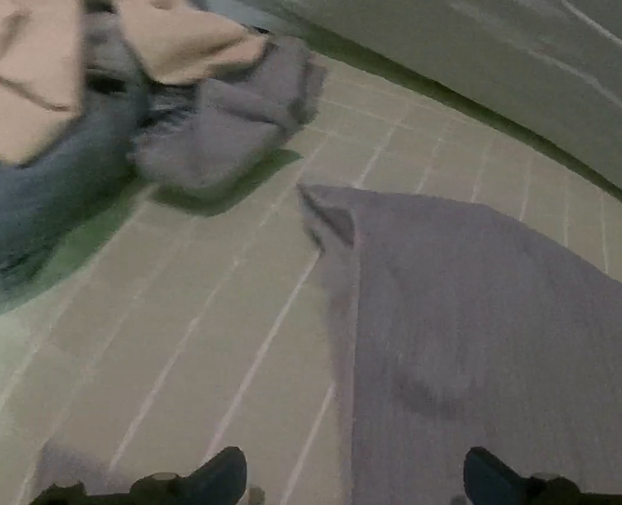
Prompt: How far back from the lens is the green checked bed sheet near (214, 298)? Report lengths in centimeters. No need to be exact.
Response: 24 centimeters.

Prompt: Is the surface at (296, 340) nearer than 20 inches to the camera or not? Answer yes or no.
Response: Yes.

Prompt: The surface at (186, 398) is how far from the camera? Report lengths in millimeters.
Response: 202 millimeters.

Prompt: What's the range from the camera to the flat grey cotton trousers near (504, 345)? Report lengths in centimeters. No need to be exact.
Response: 24 centimeters.

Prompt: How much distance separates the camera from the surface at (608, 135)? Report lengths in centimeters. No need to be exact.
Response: 32 centimeters.

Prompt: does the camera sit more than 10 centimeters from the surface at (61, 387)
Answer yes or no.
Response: Yes.

